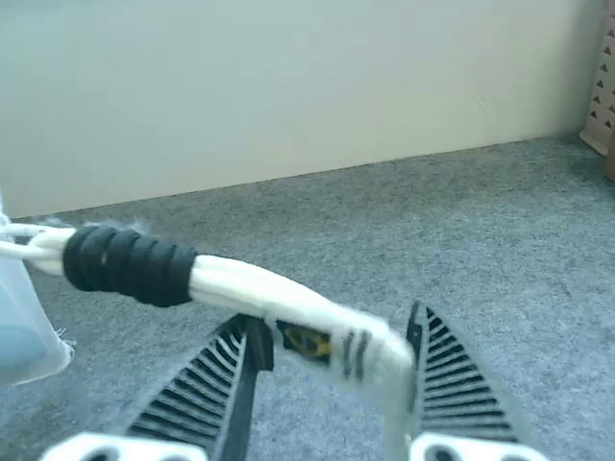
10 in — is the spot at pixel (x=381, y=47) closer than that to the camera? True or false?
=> False
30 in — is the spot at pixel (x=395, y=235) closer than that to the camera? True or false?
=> True
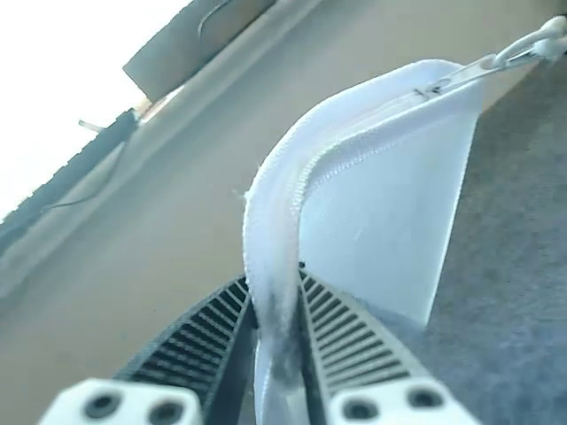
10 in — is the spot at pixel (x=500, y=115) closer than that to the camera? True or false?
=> False
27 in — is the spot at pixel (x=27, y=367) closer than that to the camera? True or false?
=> True
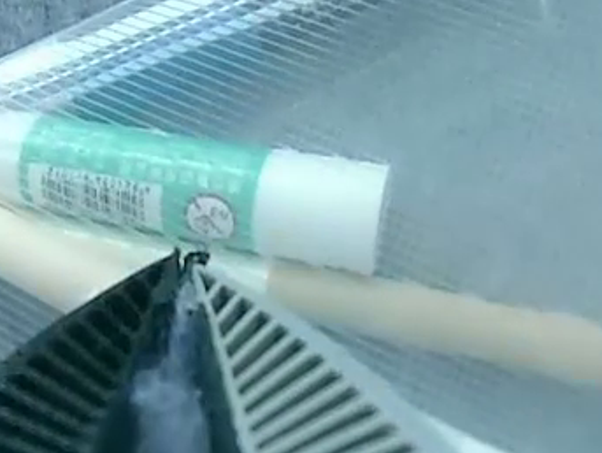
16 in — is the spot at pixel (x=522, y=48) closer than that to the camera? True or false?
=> True
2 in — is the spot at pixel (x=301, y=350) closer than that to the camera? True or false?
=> False
